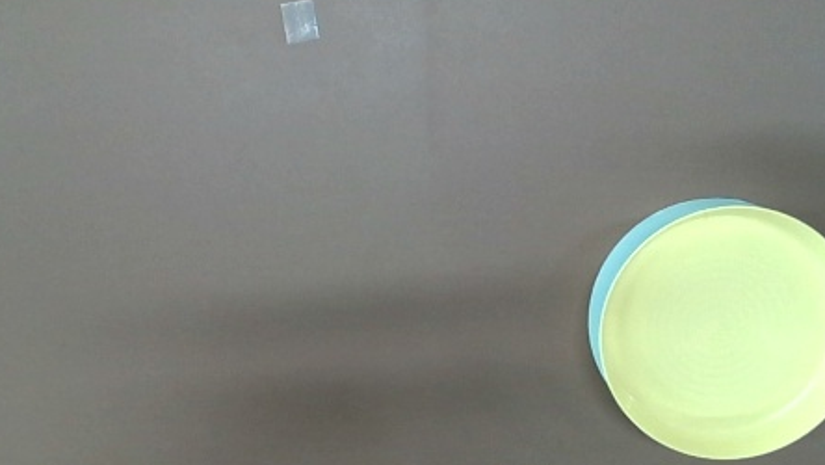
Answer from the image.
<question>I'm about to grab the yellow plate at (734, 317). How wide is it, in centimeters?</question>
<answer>18.4 cm</answer>
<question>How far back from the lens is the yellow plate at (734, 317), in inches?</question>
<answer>20.5 in</answer>
